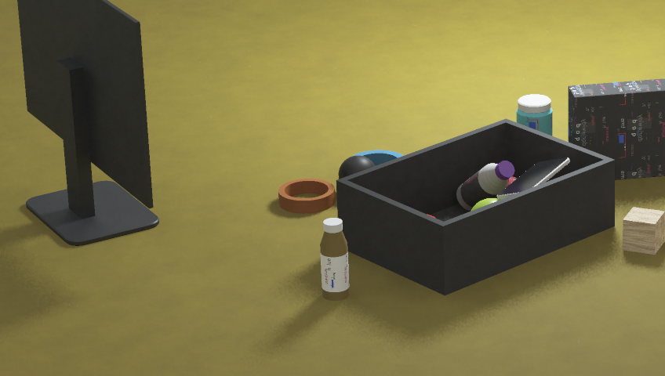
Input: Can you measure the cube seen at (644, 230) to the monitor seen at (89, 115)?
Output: ~94 cm.
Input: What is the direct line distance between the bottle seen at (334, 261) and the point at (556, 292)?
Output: ~35 cm.
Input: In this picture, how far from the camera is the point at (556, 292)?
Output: ~418 cm.
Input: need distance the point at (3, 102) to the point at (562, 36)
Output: ~111 cm.
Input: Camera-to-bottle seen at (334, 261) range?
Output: ~416 cm.
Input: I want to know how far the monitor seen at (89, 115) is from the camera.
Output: ~443 cm.
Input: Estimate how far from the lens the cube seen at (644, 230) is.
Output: ~429 cm.
